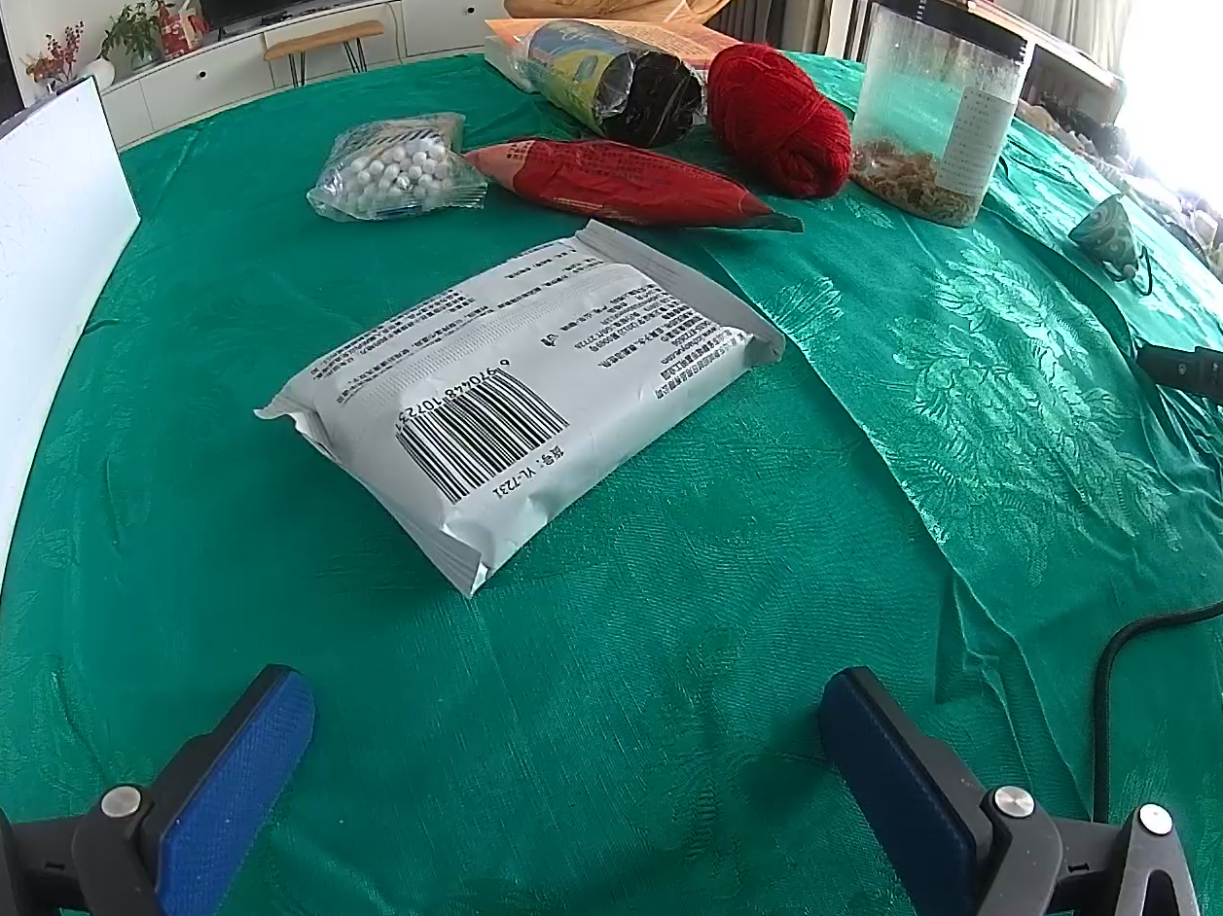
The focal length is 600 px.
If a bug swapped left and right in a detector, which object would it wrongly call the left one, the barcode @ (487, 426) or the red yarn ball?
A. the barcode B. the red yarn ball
B
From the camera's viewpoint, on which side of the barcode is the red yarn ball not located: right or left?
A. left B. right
A
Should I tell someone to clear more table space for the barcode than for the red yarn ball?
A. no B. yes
A
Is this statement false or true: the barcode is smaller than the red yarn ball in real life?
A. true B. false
A
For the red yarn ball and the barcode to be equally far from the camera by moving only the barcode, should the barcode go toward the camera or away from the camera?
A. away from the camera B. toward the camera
A
